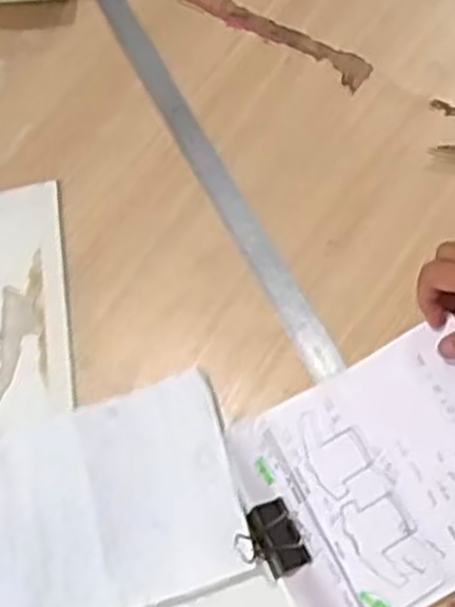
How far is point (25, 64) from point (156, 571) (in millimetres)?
492

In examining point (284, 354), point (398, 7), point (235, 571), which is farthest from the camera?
point (398, 7)

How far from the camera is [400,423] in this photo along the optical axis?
61.7 cm

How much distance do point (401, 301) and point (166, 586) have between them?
27.4 centimetres

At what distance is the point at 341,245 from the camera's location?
2.252 ft

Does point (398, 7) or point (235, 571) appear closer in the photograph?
point (235, 571)

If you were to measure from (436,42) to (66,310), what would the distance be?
41.3 centimetres

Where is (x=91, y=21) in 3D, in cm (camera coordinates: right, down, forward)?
(-13.5, -28.3, 80.9)

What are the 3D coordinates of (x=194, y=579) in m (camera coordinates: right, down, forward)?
(-0.021, 0.193, 0.601)

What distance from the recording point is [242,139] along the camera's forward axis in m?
0.74

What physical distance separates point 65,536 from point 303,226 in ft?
1.01

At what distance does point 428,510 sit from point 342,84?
1.269ft

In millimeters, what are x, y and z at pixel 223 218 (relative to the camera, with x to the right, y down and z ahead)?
(-2, -76, 718)

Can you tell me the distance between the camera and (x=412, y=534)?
0.59m

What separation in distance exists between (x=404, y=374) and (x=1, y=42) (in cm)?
52.1

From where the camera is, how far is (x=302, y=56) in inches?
29.99

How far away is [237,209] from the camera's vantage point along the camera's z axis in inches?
28.21

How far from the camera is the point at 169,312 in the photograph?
0.70 meters

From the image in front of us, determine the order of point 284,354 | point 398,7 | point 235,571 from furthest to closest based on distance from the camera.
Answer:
point 398,7 > point 284,354 > point 235,571

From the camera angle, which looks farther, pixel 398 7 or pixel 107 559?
pixel 398 7

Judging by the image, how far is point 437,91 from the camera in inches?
28.41

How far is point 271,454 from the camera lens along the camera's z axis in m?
0.63

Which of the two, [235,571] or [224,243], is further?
[224,243]
